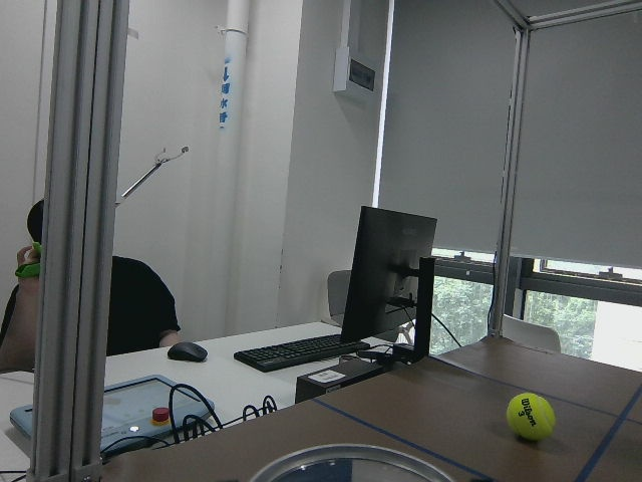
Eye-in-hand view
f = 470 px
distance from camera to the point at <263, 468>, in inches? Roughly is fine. 22
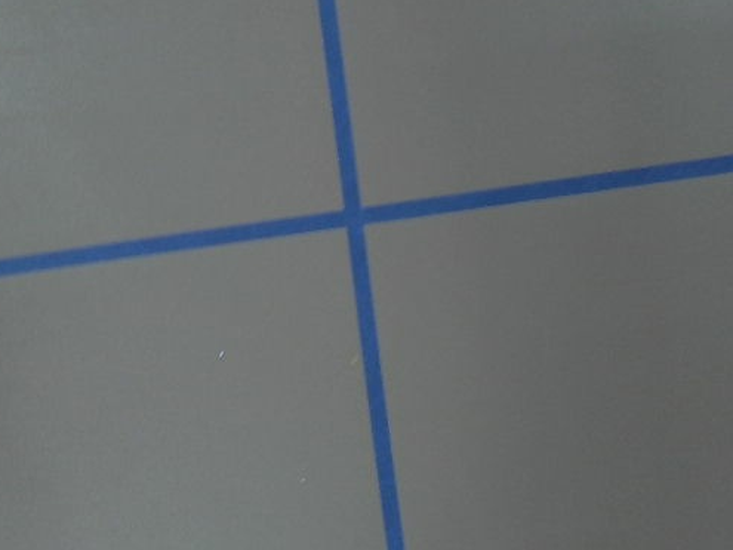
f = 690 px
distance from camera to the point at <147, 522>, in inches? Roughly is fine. 16
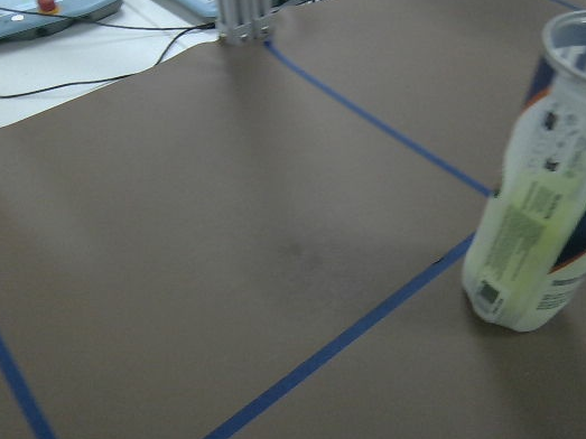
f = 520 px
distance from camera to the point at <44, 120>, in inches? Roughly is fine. 22
